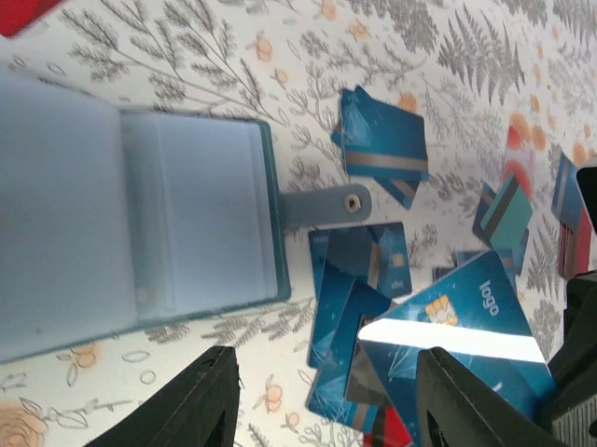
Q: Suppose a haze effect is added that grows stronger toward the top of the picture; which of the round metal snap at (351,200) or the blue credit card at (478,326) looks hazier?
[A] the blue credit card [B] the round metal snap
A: B
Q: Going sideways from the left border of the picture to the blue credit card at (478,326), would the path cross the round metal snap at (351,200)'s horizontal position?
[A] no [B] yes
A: B
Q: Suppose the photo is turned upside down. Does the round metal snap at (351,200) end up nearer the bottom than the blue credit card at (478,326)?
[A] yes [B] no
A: A
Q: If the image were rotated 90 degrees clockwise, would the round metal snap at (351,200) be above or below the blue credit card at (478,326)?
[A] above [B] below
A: A
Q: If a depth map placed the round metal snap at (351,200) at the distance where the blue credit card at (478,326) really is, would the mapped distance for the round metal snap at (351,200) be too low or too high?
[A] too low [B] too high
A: A
